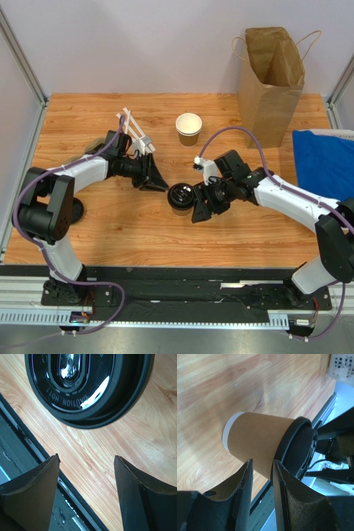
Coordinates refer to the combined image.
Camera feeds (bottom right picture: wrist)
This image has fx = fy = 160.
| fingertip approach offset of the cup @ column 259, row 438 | 3 cm |
